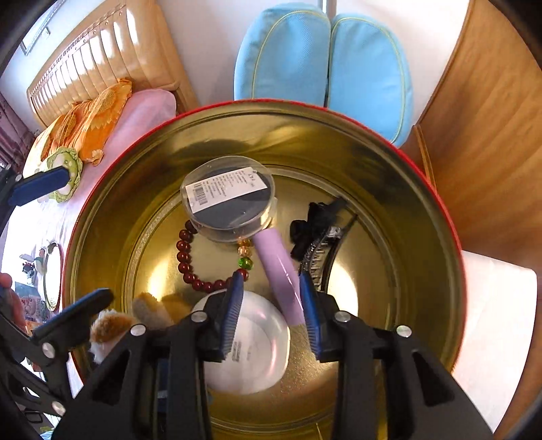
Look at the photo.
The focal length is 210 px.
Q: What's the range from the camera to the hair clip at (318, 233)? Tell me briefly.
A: Maybe 149 millimetres.
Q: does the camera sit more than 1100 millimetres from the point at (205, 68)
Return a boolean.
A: False
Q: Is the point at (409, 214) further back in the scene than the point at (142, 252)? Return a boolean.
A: False
